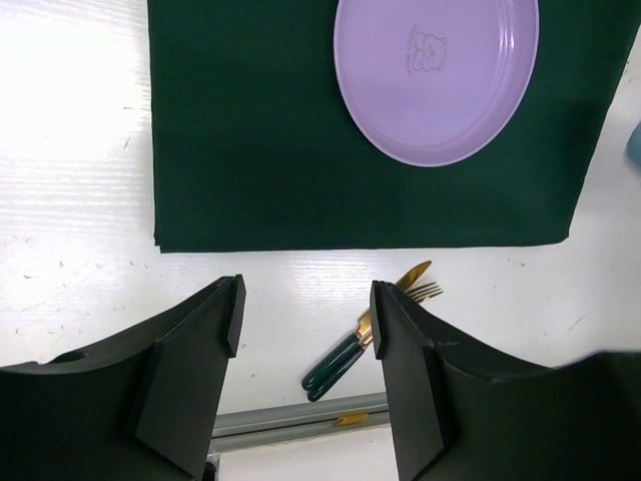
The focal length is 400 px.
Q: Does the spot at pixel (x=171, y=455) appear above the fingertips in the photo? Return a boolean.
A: False
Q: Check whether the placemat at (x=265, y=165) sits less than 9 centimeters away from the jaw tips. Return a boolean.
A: False
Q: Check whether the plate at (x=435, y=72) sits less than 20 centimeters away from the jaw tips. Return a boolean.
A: False
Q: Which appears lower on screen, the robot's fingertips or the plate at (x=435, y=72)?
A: The robot's fingertips
